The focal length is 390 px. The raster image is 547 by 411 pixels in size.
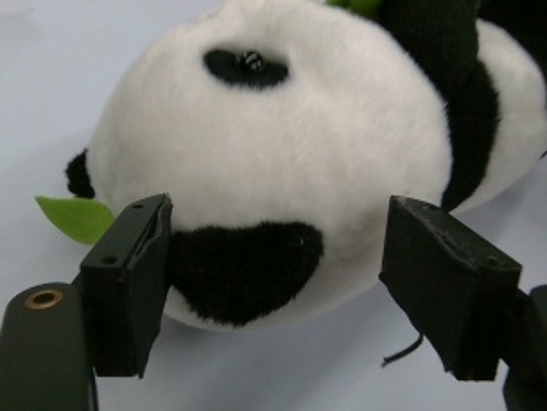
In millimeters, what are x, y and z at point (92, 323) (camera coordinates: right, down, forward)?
(-31, 20, 64)

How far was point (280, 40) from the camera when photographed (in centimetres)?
12.3

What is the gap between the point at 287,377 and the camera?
172 millimetres

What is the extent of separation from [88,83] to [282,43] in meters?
0.18

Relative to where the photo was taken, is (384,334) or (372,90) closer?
(372,90)

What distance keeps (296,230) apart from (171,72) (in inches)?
2.48

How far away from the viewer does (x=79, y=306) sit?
2.43 inches

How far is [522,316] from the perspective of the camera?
6.7 cm

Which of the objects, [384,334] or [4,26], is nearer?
[384,334]

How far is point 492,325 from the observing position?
7.0cm

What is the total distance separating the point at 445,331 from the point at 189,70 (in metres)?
0.10

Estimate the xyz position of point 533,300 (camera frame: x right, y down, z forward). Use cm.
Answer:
(4.2, 1.5, 6.5)

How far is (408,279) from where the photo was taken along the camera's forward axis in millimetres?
88

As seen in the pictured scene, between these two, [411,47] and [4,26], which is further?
[4,26]

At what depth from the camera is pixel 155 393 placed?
152 mm

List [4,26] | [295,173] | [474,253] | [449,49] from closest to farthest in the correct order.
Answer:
[474,253] < [295,173] < [449,49] < [4,26]

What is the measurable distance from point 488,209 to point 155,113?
24.6 cm

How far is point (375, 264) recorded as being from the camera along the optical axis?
0.13m

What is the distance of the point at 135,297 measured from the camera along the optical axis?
6.8cm

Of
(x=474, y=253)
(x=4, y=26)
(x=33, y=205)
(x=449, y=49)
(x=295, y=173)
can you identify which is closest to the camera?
(x=474, y=253)

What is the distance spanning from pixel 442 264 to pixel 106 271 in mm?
61

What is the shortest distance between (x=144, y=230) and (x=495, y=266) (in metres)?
0.07

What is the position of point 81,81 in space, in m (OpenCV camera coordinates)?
(-0.125, -0.081, 0.244)
